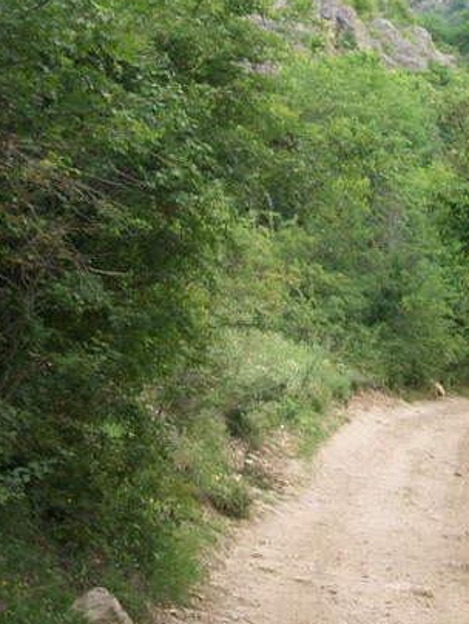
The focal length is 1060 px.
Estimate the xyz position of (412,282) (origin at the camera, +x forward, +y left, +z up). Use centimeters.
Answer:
(3538, -599, 98)

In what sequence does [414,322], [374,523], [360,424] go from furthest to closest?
[414,322]
[360,424]
[374,523]

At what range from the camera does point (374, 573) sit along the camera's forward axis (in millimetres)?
11353

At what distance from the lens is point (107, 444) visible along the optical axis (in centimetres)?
892

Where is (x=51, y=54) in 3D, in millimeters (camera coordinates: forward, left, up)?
(6138, 1057, 1493)

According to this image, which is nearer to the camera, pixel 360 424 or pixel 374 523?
pixel 374 523

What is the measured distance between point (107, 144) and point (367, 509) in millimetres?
9501

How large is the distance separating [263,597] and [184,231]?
145 inches

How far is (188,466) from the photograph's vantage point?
12763mm

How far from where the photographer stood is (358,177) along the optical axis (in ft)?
32.4

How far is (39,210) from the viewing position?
7.74 meters

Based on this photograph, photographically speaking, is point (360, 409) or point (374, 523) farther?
point (360, 409)

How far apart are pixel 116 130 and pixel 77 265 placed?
3.32ft

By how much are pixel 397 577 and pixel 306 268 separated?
1995cm

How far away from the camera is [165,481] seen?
35.8 feet

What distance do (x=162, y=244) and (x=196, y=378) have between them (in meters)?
4.11

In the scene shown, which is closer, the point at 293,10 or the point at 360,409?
the point at 293,10

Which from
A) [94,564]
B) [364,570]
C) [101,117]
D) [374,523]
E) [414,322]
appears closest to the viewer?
[101,117]

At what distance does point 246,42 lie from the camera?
9003 mm

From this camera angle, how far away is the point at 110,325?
8.69m

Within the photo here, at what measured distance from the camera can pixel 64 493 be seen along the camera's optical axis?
857cm

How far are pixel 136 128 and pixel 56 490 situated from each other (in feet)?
10.8

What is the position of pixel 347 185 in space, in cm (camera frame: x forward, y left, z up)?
(965, -104, 116)
